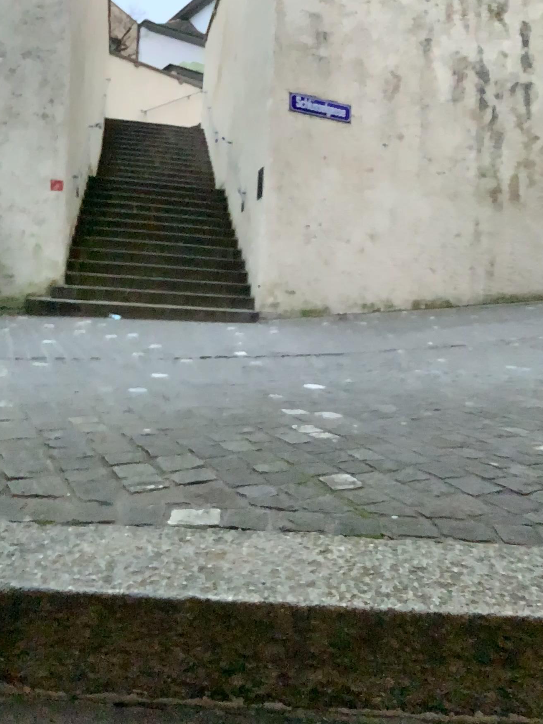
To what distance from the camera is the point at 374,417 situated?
235 centimetres

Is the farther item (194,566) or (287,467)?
(287,467)

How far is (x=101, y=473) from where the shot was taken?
1.53 meters

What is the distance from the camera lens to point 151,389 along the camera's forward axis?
8.72 ft

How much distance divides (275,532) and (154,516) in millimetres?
242

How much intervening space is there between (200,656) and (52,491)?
0.55 metres

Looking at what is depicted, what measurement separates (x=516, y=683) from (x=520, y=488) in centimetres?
66

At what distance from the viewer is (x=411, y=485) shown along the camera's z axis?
1.59 meters

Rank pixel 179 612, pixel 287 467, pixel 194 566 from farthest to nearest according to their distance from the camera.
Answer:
pixel 287 467 > pixel 194 566 > pixel 179 612

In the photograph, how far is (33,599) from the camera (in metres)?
1.03

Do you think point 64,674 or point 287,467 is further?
point 287,467

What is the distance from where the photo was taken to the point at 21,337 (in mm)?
4714

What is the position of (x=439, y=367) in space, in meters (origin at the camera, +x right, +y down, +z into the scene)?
(0.96, 0.03, 3.79)

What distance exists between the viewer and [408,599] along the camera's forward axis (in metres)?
1.03

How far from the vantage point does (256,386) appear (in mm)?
2898

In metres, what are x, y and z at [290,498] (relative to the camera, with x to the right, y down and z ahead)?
(0.04, 0.30, 1.45)

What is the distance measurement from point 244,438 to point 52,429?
1.77 feet

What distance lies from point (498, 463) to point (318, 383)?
134 centimetres

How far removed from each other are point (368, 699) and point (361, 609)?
145mm

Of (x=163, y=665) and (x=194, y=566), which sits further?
(x=194, y=566)

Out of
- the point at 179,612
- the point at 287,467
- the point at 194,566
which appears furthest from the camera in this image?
the point at 287,467

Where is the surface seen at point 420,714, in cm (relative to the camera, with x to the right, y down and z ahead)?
(23, 54, 102)

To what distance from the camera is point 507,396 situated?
293 centimetres
